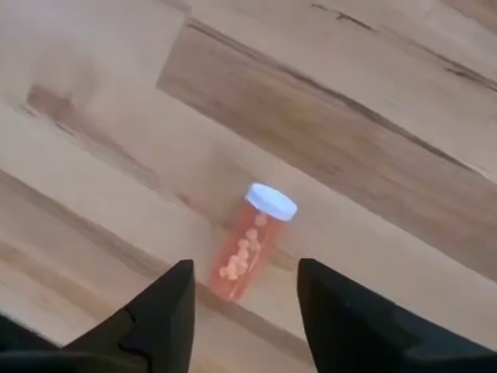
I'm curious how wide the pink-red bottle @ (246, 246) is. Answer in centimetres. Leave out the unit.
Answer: 2.6
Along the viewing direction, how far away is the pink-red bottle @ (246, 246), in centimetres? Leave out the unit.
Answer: 21.8
